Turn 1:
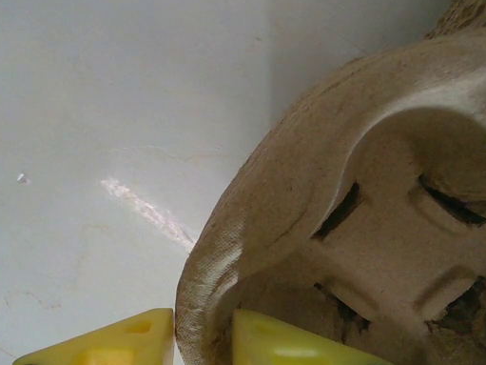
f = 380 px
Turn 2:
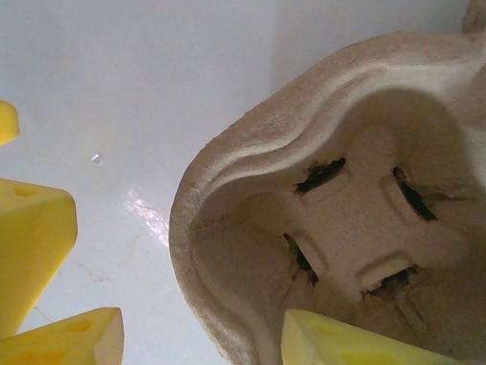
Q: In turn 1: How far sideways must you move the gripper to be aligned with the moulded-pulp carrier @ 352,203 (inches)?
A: right: 1.8 in
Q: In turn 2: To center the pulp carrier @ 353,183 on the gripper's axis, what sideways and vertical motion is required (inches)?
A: right: 2.1 in / up: 0.6 in
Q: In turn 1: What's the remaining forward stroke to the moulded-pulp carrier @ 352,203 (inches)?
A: 1.2 in
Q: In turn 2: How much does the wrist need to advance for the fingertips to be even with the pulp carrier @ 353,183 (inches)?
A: 2.1 in
